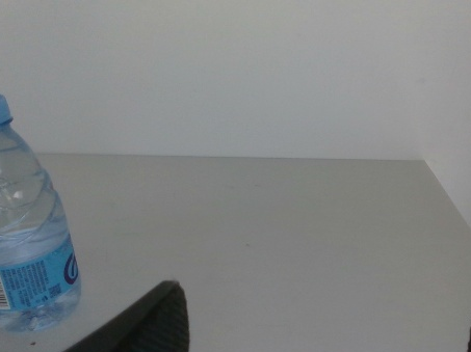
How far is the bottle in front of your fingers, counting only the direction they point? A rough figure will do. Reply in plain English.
The along-axis distance from the fingertips to the bottle works out to 7 in.
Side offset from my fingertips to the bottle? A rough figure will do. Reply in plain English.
Centering the tool tip on the bottle calls for a sideways translation of 8 in to the left.
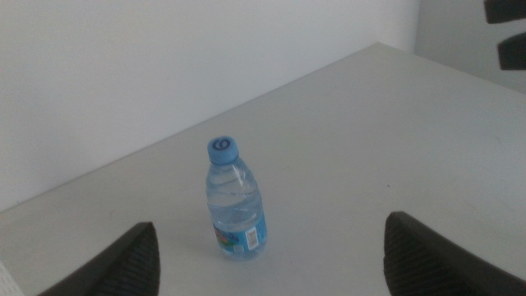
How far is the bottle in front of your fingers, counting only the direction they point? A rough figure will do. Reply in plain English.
The along-axis distance from the fingertips to the bottle works out to 10 in.
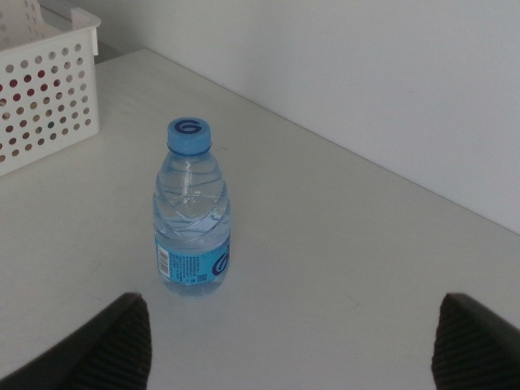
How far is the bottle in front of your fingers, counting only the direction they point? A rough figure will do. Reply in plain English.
The along-axis distance from the fingertips to the bottle works out to 9 in.
